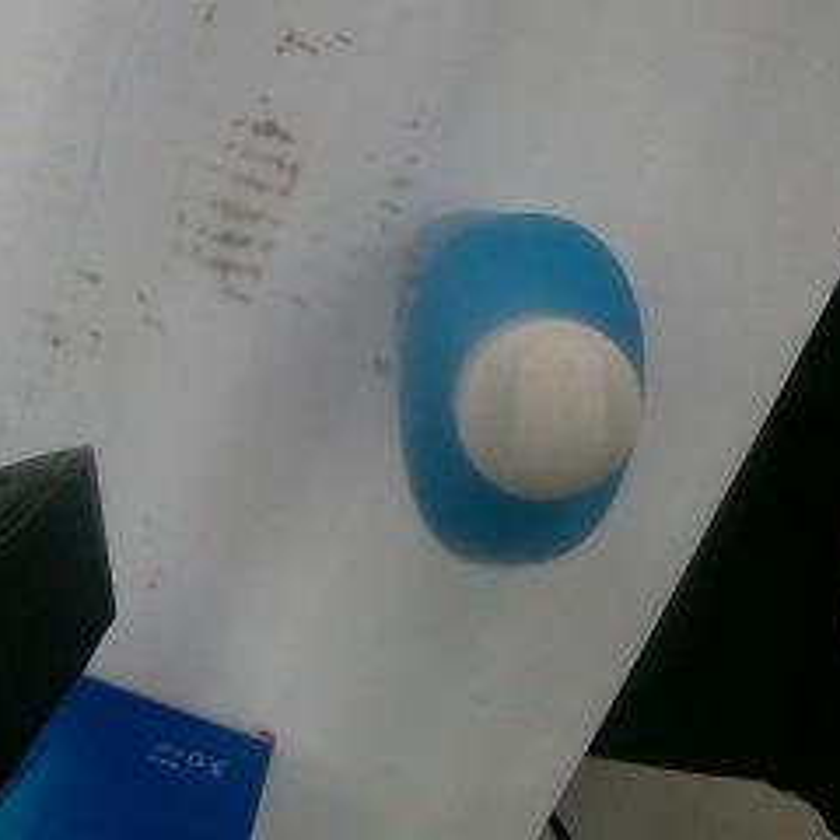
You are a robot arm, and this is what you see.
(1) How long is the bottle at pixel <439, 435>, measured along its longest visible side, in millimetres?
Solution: 76 mm.
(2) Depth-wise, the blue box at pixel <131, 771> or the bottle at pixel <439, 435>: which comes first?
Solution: The bottle.
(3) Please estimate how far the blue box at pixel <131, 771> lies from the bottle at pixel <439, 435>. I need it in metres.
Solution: 0.247 m.
